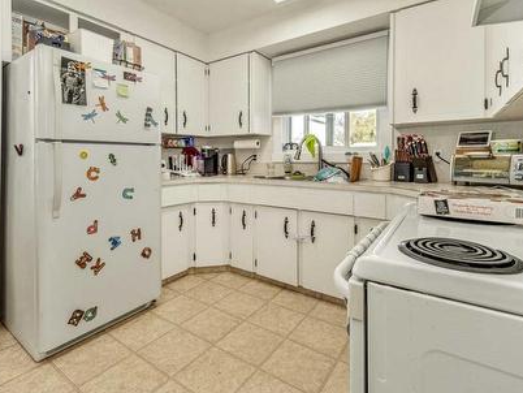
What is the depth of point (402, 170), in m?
2.215
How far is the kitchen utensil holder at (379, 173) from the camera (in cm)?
229.7
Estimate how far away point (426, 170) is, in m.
2.148
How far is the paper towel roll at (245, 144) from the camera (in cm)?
314.8
